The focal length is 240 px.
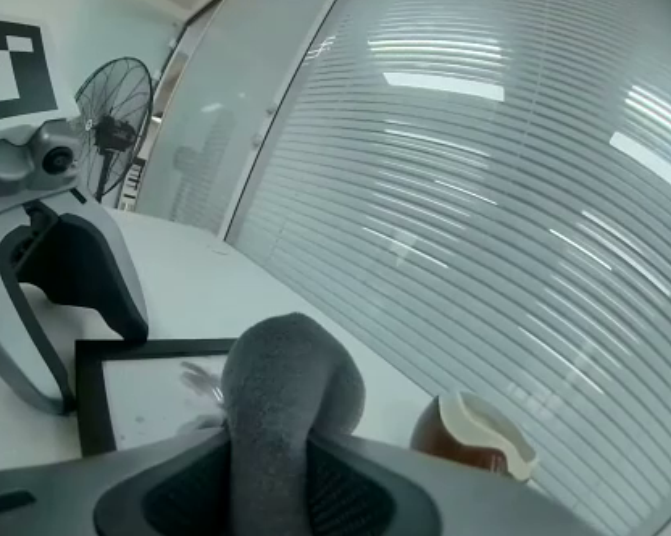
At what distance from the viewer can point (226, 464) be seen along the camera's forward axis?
0.202ft

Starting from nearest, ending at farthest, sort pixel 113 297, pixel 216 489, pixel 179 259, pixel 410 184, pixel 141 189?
pixel 216 489, pixel 113 297, pixel 179 259, pixel 410 184, pixel 141 189

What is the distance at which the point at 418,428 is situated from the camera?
17.2 cm

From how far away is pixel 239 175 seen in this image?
62.3 centimetres

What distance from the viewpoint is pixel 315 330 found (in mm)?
97

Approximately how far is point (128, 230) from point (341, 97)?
51.7cm

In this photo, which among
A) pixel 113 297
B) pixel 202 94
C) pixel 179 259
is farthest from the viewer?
pixel 202 94

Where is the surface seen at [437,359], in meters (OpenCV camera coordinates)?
(0.159, 0.131, 0.350)

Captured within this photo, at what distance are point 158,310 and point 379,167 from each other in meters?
0.430

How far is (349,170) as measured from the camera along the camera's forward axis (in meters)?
0.490

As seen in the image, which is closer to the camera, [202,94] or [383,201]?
[383,201]

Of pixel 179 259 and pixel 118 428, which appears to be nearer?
pixel 118 428

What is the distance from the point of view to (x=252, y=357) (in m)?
0.085

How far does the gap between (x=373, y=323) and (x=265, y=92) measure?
2.226 feet

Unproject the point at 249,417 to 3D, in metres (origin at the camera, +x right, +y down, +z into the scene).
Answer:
(-0.028, 0.051, 0.069)

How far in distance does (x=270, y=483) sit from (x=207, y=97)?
1.184 meters

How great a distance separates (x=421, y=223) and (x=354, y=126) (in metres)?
0.254

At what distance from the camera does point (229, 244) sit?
608 millimetres

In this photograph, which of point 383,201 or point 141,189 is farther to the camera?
point 141,189

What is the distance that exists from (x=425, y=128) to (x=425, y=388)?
42.4cm

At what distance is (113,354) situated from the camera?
0.317 feet

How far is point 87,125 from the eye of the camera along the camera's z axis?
27.55 inches

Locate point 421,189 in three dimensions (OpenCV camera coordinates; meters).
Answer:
(0.144, -0.130, 0.409)
